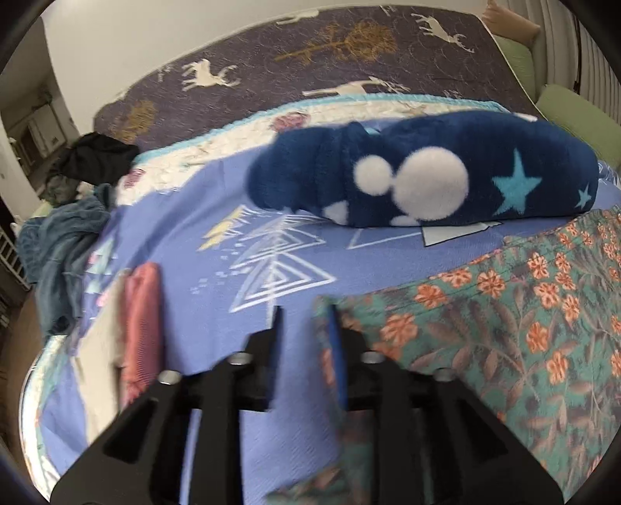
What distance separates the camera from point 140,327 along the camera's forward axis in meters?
0.18

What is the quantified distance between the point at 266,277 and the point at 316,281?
0.151ft

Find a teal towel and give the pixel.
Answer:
(58, 252)

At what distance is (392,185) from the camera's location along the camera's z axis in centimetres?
16.3

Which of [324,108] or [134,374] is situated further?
[324,108]

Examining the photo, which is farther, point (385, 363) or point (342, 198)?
point (342, 198)

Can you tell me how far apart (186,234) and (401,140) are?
0.34 meters

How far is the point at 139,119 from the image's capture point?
690 mm

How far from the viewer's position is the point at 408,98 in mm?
506

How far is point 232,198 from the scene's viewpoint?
38.9 cm

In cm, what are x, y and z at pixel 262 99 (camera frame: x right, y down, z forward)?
(-13.9, -46.5, 61.0)

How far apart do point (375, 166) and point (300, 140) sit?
0.07 m

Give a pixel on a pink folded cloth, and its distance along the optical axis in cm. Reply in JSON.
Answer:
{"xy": [141, 322], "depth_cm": 19.2}

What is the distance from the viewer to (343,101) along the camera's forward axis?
50.2 centimetres

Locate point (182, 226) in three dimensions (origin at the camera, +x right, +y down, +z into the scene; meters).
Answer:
(-0.220, -0.047, 0.379)

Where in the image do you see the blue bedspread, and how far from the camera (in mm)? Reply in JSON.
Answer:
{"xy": [240, 279], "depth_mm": 207}

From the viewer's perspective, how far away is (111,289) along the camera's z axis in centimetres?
24.4

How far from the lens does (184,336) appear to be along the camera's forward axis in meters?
0.20

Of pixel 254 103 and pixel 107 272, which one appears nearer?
pixel 107 272

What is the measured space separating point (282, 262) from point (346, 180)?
0.277ft
